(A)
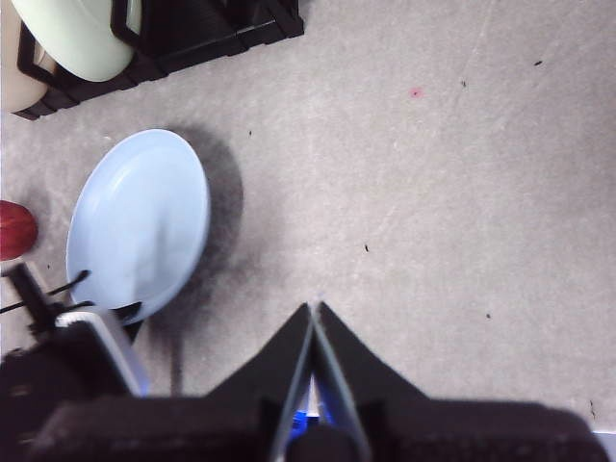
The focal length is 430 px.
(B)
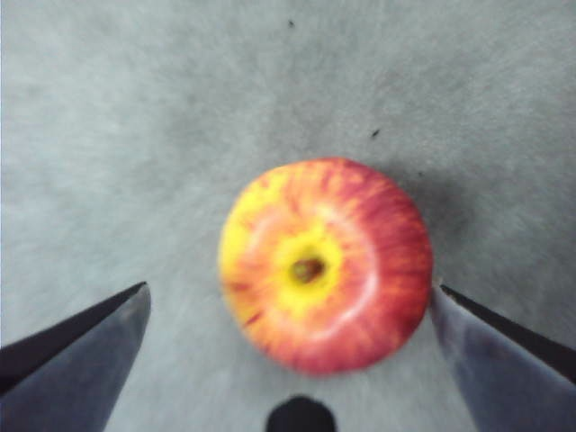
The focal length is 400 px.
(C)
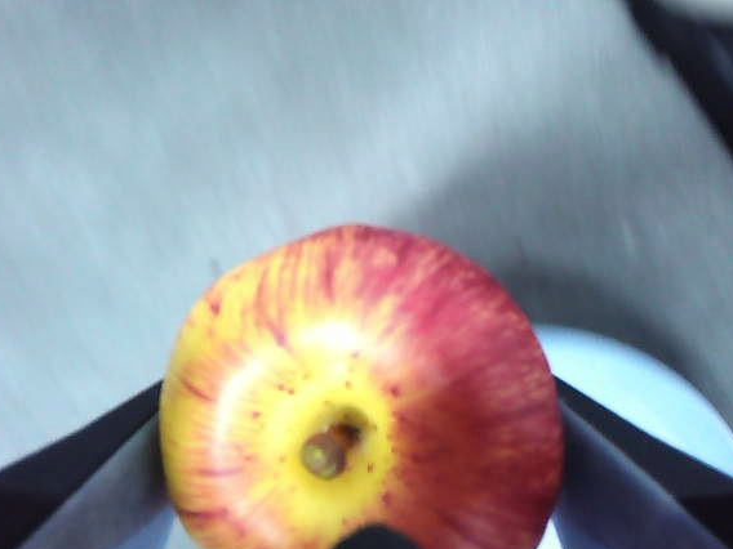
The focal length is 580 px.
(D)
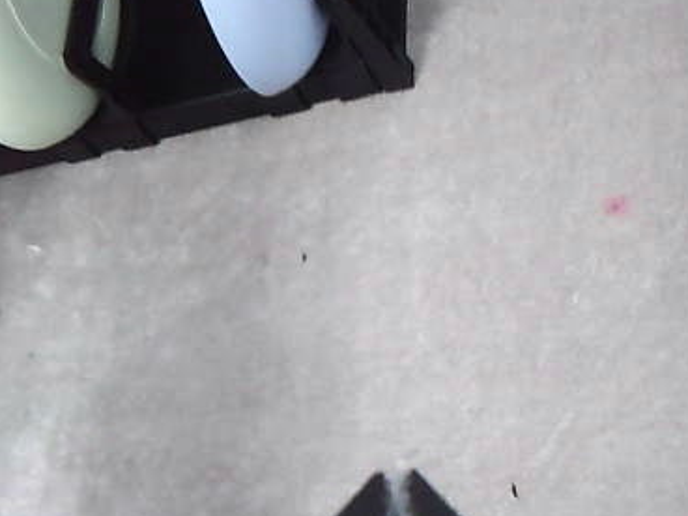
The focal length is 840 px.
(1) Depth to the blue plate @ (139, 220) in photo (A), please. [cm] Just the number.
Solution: 46
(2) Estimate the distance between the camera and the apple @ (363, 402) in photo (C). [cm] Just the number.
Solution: 8
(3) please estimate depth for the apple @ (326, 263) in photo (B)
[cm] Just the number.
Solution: 12
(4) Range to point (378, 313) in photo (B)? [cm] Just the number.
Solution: 11
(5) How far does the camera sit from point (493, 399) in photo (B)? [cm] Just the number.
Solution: 10
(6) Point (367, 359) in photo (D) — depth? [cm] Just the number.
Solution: 40
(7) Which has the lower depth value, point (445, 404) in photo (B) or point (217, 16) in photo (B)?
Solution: point (445, 404) in photo (B)
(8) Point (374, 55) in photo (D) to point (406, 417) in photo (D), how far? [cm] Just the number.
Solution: 18
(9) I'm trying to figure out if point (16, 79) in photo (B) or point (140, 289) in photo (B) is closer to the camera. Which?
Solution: point (140, 289) in photo (B)
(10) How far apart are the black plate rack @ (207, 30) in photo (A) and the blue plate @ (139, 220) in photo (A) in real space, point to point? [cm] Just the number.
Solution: 21
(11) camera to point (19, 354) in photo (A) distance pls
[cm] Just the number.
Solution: 27
